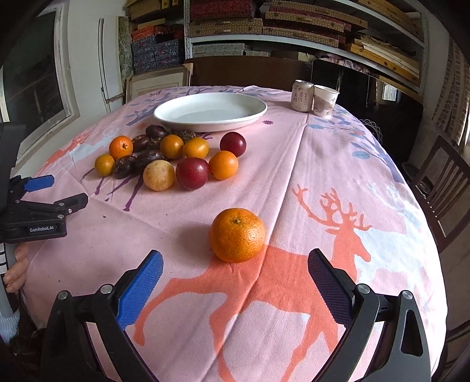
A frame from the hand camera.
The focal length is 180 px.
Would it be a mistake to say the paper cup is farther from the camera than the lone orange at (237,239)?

no

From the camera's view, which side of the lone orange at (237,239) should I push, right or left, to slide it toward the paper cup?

left

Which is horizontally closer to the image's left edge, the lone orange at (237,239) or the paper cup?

the lone orange

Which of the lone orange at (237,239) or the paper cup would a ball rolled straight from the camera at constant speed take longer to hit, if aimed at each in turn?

the paper cup

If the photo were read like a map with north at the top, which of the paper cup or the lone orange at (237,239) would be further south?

the lone orange

